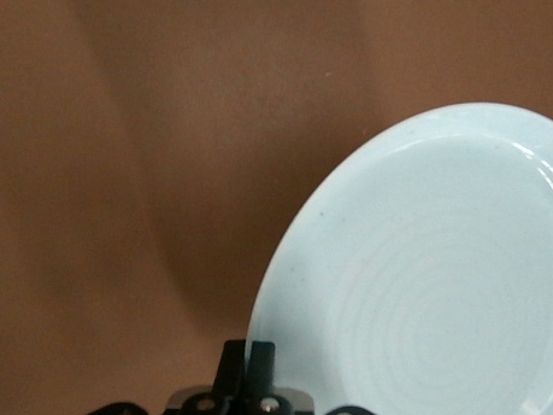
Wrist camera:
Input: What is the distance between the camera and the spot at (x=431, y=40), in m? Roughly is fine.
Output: Around 0.33 metres.
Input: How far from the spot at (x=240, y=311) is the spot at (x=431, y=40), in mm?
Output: It comes to 237 millimetres.
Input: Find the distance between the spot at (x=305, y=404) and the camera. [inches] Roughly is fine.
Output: Estimated at 5 inches.
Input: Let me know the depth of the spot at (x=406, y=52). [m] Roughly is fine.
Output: It's roughly 0.33 metres from the lens.
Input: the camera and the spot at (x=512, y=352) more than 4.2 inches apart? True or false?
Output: True.
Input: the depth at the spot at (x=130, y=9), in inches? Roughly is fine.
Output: 12 inches, roughly.
